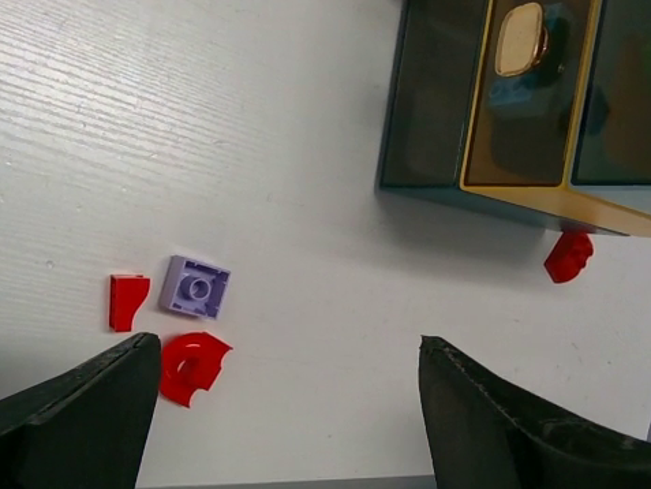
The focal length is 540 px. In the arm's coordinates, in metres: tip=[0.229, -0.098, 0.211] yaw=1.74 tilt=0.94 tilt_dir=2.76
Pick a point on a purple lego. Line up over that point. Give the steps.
Purple lego: at (194, 288)
Spot straight below the gripper: (101, 280)
Error right in the image: about 0.053 m
Error up in the image: about -0.007 m
Image right, in the arm's axes = (cos(yaw), sin(yaw)) = (cos(1.74), sin(1.74)) = (-0.168, 0.986)
Image up, in the arm's axes = (-sin(yaw), cos(yaw)) = (-0.986, -0.168)
Move = error right * image right + error up * image up = 0.053 * (-0.168, 0.986) + (-0.007) * (-0.986, -0.168) = (-0.002, 0.053) m
New position = tip + move = (0.229, -0.098) + (-0.002, 0.053) = (0.227, -0.045) m
Distance to move = sqrt((-0.002)^2 + 0.053^2) = 0.053 m
Already lined up (within 0.02 m)? 0.053 >= 0.02, so no
